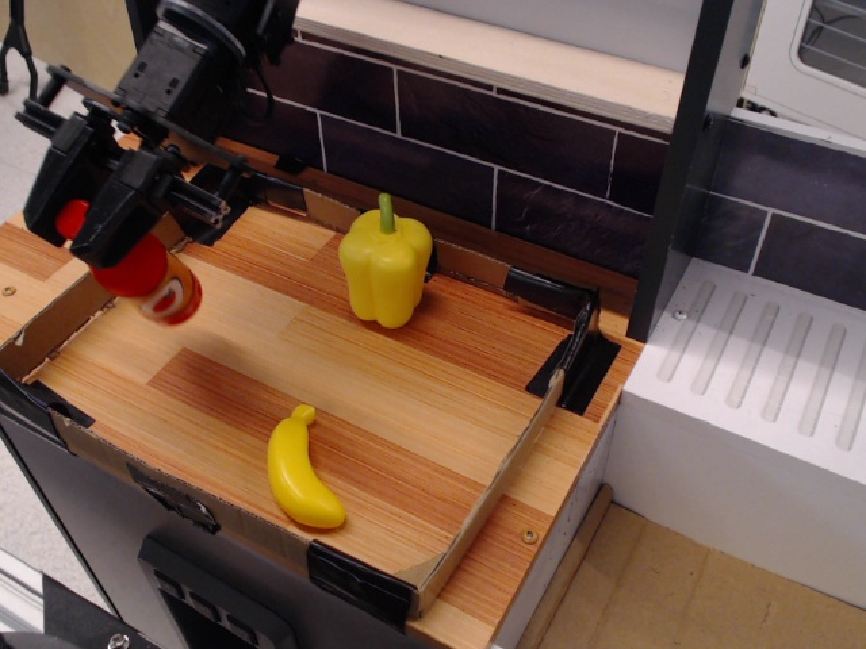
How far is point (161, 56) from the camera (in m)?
0.340
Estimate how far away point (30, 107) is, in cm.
34.6
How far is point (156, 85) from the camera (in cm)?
33.7
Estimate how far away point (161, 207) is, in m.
0.344
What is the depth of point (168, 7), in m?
0.336
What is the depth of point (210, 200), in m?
0.332
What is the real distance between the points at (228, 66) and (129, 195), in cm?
7.5
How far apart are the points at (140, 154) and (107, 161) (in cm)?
2.0
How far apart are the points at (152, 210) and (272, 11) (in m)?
0.100
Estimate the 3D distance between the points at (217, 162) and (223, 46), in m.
0.048
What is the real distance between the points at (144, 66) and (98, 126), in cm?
3.1
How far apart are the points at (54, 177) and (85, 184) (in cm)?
2.0
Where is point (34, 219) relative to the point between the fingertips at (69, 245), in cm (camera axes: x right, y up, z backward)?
-0.9, 0.9, 1.1
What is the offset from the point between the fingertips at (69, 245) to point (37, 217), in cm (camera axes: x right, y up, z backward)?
-0.8, 1.0, 1.1
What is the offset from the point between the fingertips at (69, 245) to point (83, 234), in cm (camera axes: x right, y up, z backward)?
1.1, 0.3, 1.4
